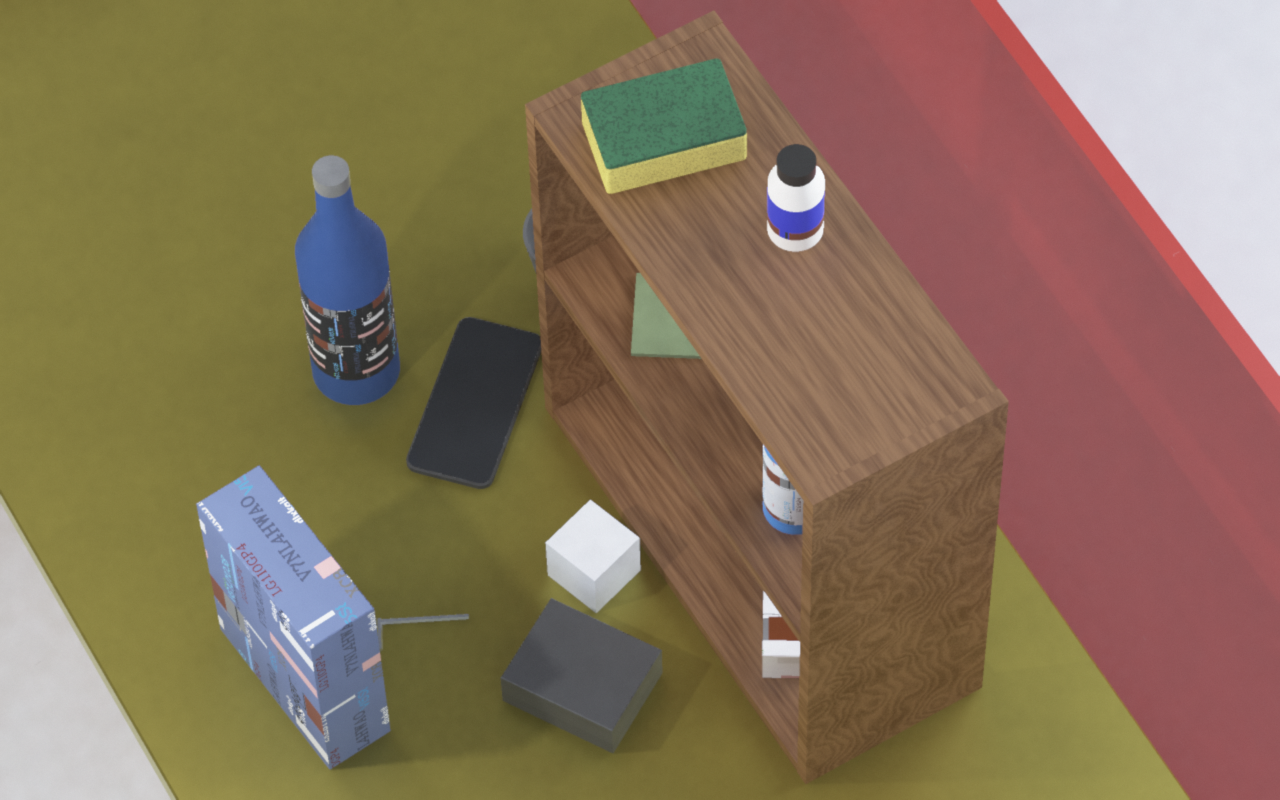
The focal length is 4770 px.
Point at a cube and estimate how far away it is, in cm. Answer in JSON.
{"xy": [593, 556], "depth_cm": 393.9}
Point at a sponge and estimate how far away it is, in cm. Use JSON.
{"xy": [663, 125], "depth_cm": 363.3}
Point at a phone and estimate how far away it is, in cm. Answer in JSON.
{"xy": [474, 403], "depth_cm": 407.3}
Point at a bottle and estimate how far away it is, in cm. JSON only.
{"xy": [346, 293], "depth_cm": 393.4}
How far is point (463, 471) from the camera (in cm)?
403.8
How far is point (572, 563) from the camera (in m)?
3.936
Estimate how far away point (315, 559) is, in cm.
376.5
